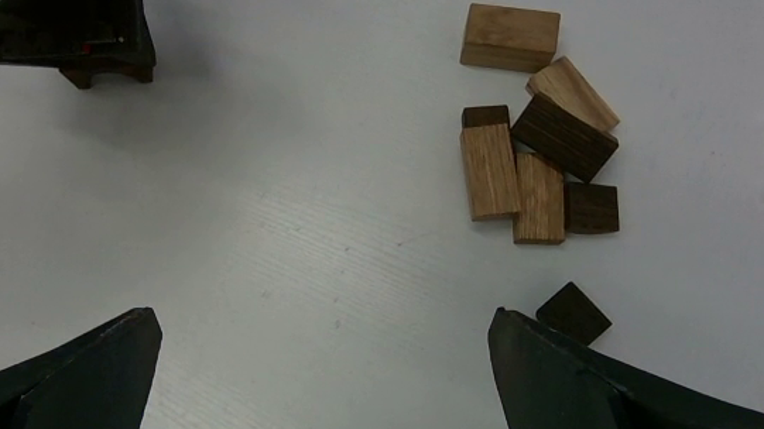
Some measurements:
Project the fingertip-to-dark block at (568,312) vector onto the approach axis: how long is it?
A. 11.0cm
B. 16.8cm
A
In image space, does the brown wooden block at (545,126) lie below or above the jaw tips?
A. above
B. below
A
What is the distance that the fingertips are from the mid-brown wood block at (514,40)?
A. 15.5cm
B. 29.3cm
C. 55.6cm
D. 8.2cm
B
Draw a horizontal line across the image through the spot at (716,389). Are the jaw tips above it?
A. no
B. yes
B
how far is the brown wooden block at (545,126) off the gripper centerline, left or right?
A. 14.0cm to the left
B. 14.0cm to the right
B
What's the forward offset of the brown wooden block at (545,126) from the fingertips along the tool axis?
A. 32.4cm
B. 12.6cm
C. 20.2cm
C
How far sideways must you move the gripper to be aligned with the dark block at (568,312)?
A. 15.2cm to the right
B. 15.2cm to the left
A
